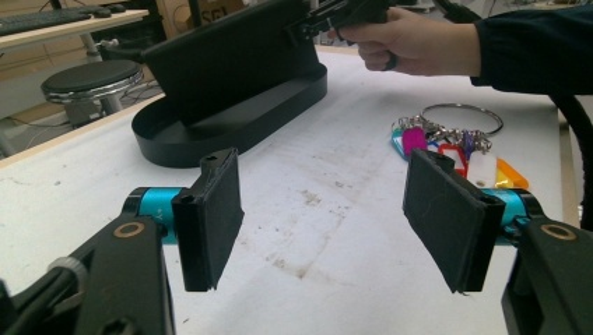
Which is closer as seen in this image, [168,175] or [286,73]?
[168,175]

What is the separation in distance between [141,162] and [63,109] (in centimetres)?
189.6

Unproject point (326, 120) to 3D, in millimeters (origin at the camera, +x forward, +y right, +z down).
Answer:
(379, 39, -57)

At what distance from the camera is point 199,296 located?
18.9 centimetres

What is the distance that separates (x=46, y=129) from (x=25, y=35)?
829 millimetres

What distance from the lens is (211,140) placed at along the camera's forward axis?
0.974 ft

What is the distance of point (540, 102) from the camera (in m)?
0.385

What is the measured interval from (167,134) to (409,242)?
0.986 feet

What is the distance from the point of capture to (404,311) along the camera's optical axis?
17.3 cm

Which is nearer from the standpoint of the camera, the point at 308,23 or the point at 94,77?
the point at 308,23

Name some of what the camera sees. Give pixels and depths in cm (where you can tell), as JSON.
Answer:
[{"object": "tray", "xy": [231, 129]}, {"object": "wallet", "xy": [224, 56], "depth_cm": 34.7}]

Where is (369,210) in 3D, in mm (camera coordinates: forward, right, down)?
(243, 60, 35)

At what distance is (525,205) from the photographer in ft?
0.262

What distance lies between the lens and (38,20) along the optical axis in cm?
112.2

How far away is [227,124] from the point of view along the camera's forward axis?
0.389 meters

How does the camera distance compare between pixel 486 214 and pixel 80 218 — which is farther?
pixel 80 218

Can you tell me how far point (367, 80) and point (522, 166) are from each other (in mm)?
272

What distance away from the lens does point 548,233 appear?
6.7 centimetres
